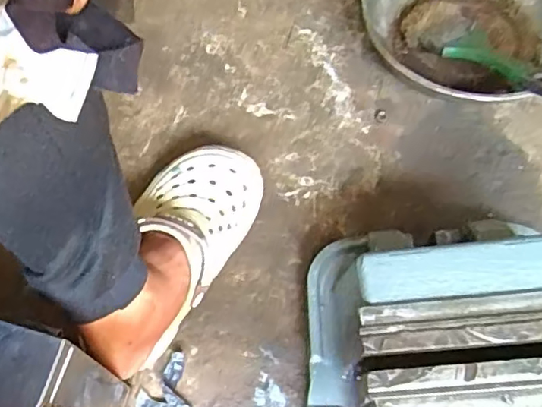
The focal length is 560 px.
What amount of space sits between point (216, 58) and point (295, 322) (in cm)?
36.8

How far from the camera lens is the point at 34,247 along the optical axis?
35.0cm

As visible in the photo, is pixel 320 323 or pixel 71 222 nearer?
pixel 71 222

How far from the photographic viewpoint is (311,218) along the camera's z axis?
647 mm

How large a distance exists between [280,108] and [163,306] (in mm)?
322

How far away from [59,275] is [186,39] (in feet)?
1.548

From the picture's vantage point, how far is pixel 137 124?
69.3 cm

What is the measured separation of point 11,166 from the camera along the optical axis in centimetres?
30.2

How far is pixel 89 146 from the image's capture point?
12.55 inches

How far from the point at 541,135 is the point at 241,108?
340 millimetres

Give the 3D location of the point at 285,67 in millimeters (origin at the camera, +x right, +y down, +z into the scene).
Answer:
(15, -170, 744)

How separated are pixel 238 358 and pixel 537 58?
1.617 ft

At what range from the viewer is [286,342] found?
0.581 metres

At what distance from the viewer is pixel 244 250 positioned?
2.056 ft

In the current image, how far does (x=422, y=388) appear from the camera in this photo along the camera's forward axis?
0.428 metres

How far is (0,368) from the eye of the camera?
34.7 centimetres

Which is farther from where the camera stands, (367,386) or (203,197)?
(203,197)

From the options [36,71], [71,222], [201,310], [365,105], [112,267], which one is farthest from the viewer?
[365,105]

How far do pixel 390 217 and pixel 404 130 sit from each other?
0.113 meters

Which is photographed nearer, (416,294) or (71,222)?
(71,222)

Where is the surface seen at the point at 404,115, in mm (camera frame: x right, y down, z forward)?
(151, -100, 703)

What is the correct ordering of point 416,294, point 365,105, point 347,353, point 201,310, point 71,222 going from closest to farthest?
point 71,222
point 416,294
point 347,353
point 201,310
point 365,105

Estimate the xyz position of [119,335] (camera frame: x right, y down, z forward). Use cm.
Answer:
(-12.8, 11.2, 45.9)
